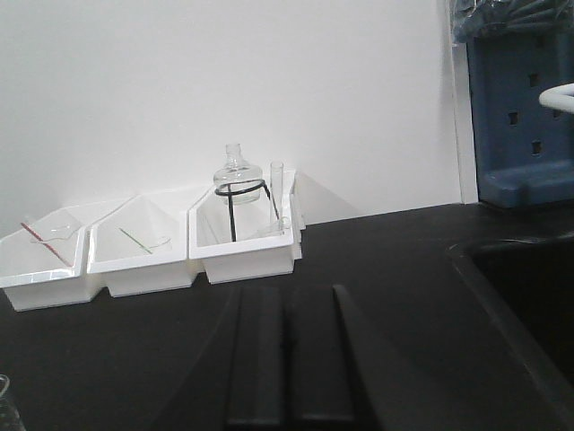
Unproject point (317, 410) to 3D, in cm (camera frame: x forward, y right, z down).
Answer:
(7.1, 0.5, 3.4)

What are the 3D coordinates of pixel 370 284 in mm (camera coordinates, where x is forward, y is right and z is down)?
(577, 109, 109)

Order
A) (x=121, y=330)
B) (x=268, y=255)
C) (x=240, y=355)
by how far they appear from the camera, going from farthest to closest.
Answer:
(x=268, y=255)
(x=121, y=330)
(x=240, y=355)

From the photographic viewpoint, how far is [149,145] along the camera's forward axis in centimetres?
83.5

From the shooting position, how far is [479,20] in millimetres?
645

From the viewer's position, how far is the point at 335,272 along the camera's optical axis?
62.6cm

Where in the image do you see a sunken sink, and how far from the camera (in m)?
[525,297], 0.618 m

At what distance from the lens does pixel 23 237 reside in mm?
740

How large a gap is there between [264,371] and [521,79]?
791mm

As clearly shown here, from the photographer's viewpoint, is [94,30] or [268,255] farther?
[94,30]

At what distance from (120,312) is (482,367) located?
470 mm

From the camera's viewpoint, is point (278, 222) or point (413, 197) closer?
point (278, 222)

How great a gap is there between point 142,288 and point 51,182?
35.0 cm

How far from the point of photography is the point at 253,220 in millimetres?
753

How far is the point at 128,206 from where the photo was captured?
0.790m

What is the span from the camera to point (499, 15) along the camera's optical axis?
2.109 feet

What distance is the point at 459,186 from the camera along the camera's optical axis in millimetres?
815

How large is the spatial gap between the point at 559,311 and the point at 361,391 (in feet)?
2.201

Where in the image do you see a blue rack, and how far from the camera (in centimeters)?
(520, 108), 74.4 centimeters
